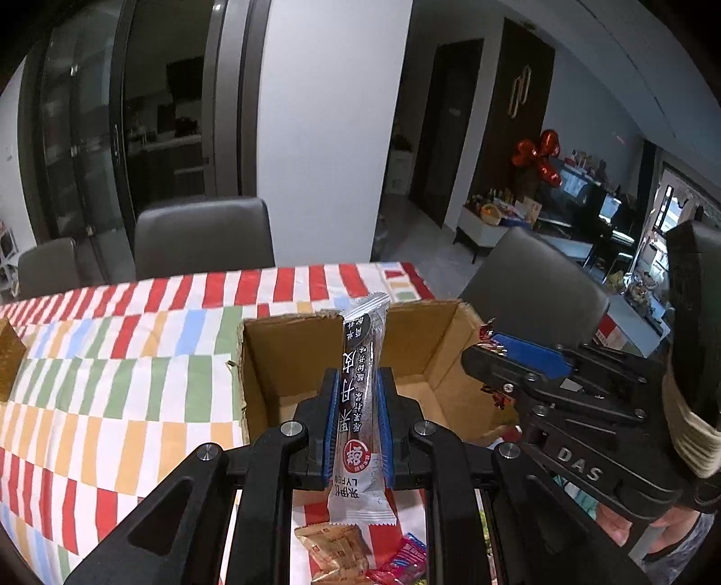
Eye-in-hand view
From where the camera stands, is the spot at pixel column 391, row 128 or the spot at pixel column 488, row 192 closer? spot at pixel column 391, row 128
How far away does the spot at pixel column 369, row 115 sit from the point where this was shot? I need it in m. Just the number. 1.008
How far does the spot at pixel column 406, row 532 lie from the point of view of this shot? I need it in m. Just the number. 0.223
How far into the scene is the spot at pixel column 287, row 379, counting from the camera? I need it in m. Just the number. 0.302
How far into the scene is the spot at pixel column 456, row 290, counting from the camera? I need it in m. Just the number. 1.894
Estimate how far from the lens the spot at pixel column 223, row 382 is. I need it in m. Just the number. 0.343
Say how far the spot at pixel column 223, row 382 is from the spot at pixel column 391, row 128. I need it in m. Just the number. 1.214
